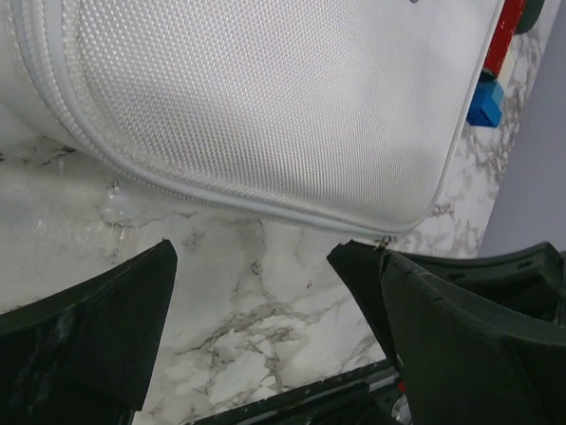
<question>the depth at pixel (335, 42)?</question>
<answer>14.8 centimeters</answer>
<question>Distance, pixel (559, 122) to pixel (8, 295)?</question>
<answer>72.9 centimeters</answer>
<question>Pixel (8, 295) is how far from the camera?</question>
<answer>17.6 centimeters</answer>
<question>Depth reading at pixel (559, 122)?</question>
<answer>58.4 centimeters</answer>
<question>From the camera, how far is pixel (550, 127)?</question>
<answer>59.2 centimeters</answer>
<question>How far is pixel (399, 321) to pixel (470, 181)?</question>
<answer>45.4 centimeters</answer>
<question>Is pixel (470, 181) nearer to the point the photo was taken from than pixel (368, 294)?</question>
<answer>no</answer>
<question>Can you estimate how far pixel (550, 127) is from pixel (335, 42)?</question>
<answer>61.1 centimeters</answer>
